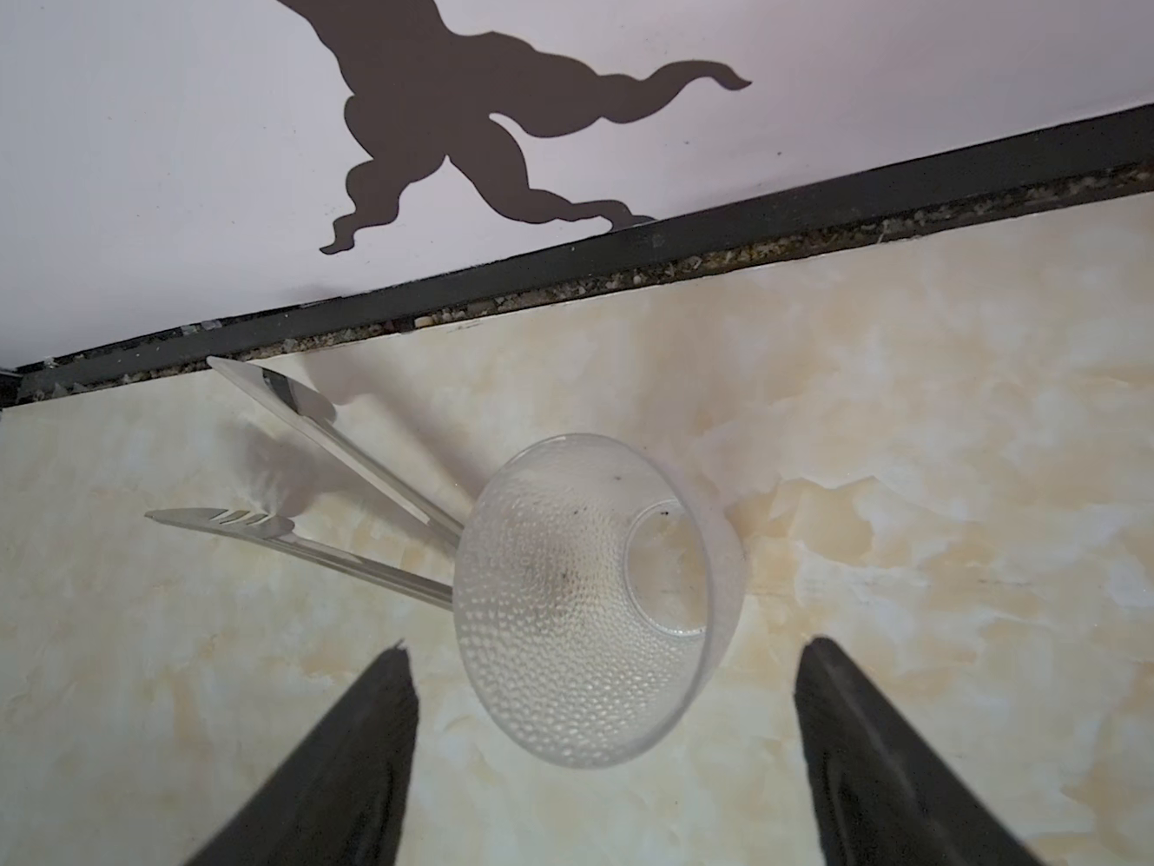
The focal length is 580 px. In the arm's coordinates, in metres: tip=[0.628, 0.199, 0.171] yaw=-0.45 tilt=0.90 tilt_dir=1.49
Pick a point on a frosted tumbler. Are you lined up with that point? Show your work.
Frosted tumbler: pixel (642, 603)
Going straight down, the gripper lands at: (775, 627)
Gap right in the image ≈ -0.054 m
Gap up in the image ≈ 0.007 m
Image right, in the arm's axes = (cos(yaw), sin(yaw)) = (cos(-0.45), sin(-0.45)) = (0.900, -0.435)
Image up, in the arm's axes = (-sin(yaw), cos(yaw)) = (0.435, 0.900)
Move = gap right × image right + gap up × image up = -0.054 × (0.900, -0.435) + 0.007 × (0.435, 0.900) = (-0.046, 0.030) m
Goal = tip + move = (0.628, 0.199) + (-0.046, 0.030) = (0.582, 0.229) m
Length of the move = √((-0.046)² + 0.030²) = 0.055 m
Lined up (within 0.02 m)? 0.055 ≥ 0.02, so no
